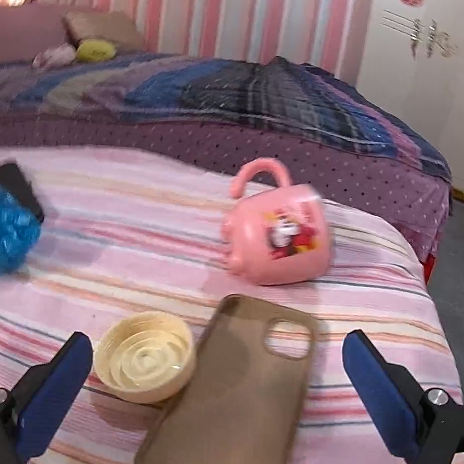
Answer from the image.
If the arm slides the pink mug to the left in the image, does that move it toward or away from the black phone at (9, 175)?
toward

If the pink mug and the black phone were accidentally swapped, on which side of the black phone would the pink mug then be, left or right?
left

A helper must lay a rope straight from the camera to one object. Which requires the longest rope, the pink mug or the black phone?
the black phone

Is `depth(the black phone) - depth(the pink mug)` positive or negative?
positive

